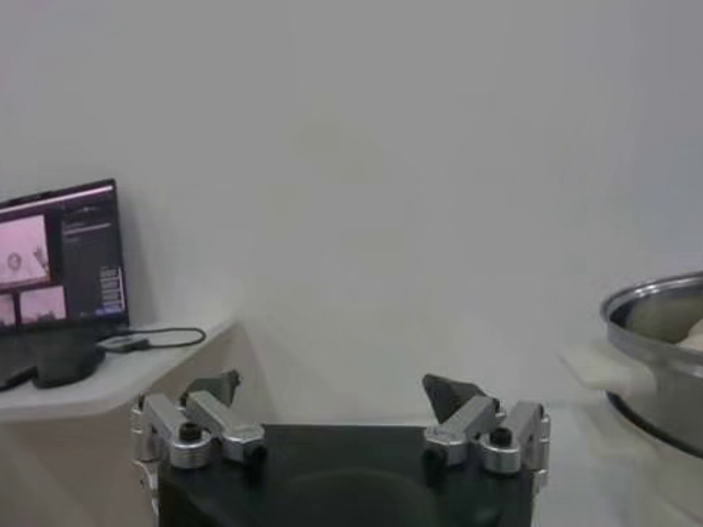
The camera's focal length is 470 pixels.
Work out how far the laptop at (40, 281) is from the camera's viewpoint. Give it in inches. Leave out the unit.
30.4
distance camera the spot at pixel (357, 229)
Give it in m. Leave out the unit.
0.736
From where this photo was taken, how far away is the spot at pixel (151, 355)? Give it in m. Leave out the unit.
0.582
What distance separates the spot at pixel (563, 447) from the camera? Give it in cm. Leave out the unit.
62.0
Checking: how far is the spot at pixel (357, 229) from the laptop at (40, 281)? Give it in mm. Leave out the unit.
555
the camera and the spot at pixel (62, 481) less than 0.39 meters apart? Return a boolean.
false
